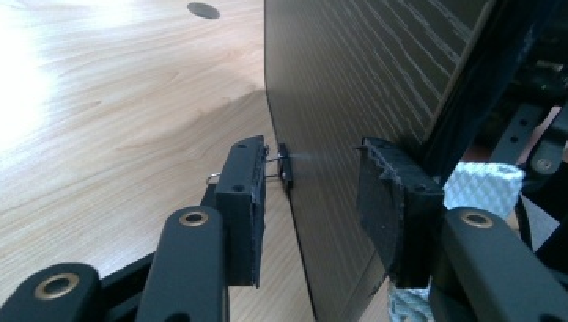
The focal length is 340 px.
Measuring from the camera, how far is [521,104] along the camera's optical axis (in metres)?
0.160

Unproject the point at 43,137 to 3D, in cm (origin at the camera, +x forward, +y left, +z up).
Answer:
(26.5, 19.0, 1.9)

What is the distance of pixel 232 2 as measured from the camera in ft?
1.839

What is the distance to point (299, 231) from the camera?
27.5cm

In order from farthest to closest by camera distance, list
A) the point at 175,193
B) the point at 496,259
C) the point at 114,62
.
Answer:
the point at 114,62 > the point at 175,193 > the point at 496,259

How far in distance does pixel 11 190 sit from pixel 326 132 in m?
0.216

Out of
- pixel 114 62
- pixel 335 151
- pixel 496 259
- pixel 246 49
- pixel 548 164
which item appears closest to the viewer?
pixel 496 259

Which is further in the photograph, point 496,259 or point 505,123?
point 505,123

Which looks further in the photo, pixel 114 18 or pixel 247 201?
pixel 114 18

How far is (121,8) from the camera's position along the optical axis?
1.415 ft

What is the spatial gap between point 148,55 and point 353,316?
0.344 metres

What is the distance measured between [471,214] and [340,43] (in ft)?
0.383

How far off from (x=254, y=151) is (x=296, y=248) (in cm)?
19.2

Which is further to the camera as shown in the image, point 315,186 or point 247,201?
point 315,186

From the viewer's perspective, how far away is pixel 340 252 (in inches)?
6.91

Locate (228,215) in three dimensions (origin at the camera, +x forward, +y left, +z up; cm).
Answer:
(8.0, 1.3, -1.3)

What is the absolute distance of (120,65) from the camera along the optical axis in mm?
356

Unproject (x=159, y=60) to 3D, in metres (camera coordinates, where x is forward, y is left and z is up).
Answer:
(0.385, 0.141, 0.115)

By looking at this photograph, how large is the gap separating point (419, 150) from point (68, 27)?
41.6 cm

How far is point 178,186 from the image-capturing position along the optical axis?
27.9 cm

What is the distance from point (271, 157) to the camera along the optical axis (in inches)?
13.33

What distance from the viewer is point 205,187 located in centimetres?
28.7

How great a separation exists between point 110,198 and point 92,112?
9.7 cm
